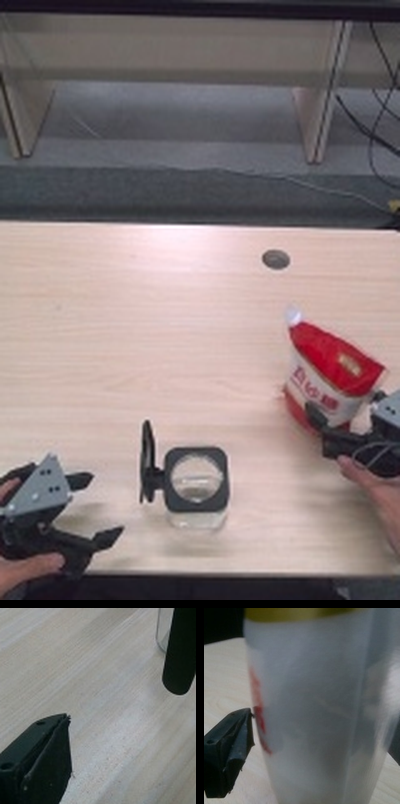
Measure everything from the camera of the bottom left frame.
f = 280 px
Prompt: Checking: how far is the point at (180, 777) from my camera right now?
Response: 13.3 cm

Prompt: Is the point at (96, 728) nearer than 10 cm to the camera or not? Reply YES or NO.
Response: NO

Prompt: Distance of the point at (147, 740) from the lens?
Response: 14.7 cm

Prompt: The point at (178, 697) is how far from the camera?
Response: 16.0 cm

